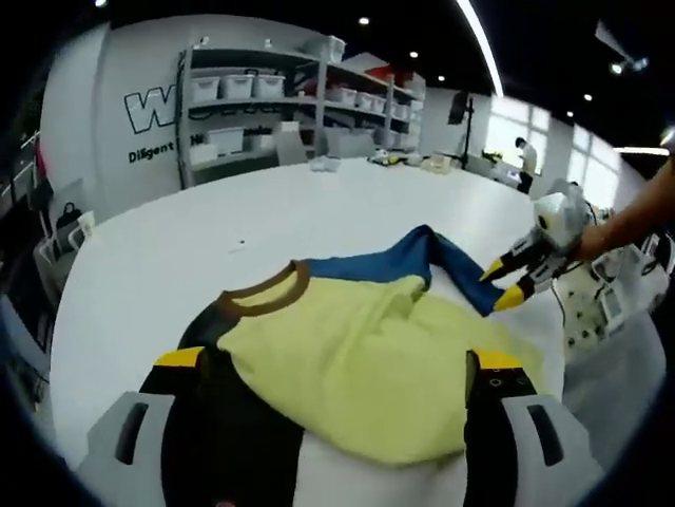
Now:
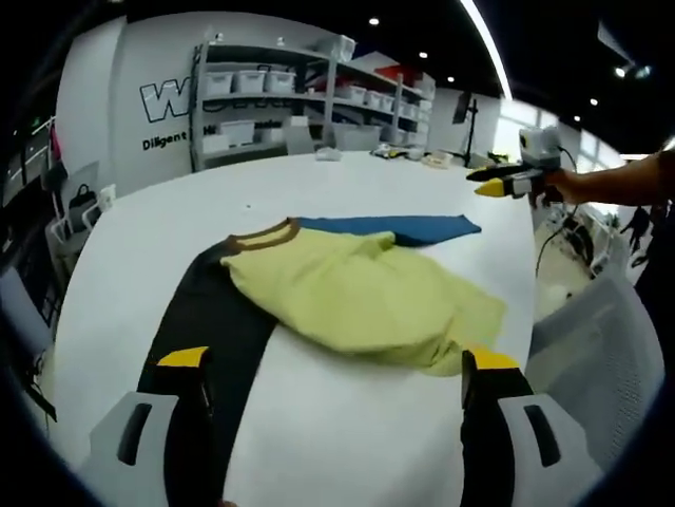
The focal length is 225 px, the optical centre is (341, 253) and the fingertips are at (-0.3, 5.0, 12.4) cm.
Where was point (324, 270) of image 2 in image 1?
[352, 344]
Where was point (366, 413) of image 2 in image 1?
out of view
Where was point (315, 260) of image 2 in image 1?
[338, 332]
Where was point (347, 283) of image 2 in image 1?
[384, 362]
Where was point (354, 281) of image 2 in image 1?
[392, 357]
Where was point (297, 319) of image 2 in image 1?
[333, 431]
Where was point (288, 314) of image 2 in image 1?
[319, 423]
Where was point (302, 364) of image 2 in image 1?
[345, 484]
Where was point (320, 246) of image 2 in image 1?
[338, 304]
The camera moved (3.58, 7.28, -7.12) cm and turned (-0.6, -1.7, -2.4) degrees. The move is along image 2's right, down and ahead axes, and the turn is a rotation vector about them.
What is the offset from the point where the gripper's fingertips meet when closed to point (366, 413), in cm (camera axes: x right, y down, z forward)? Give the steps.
Same point in image 1: out of view, so can't triangulate
Estimated depth ~ 15.2 cm
Right of the camera ~ 2.1 cm
Down from the camera ~ 13.4 cm
Offset = (right, down, depth) - fingertips = (2.1, 13.4, 15.2) - (-0.3, 5.0, 12.4) = (2.4, 8.4, 2.8) cm
Would closing now pinch that exact spot? no
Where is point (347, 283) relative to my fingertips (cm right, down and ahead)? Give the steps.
Same point in image 1: (384, 362)
Lens distortion: too large to triangulate
Estimated depth ~ 27.6 cm
Right of the camera = (x - centre x) * depth / focal length = (347 - 341) * 27.6 / 225 = 0.7 cm
Down from the camera = (y - centre y) * depth / focal length = (283 - 253) * 27.6 / 225 = 3.7 cm
Offset = (right, down, depth) - fingertips = (0.7, 3.7, 27.6) - (-0.3, 5.0, 12.4) = (1.0, -1.3, 15.2) cm
Would closing now pinch that exact spot? no
